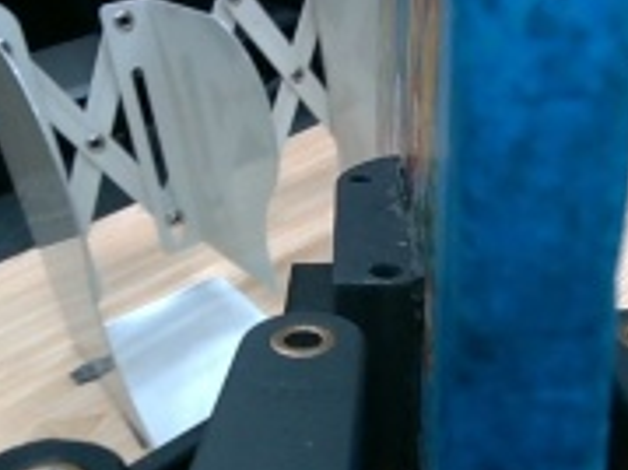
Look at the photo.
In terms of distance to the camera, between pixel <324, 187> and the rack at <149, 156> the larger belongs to pixel <324, 187>.
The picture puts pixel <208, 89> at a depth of 0.359 metres.
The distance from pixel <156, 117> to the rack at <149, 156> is 0.020 metres.
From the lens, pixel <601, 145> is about 0.046 metres away.
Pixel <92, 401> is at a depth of 0.364 metres.
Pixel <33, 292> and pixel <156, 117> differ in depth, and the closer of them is pixel <156, 117>.
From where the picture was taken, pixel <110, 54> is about 0.372 metres away.
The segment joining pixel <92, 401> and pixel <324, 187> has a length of 0.216 metres.
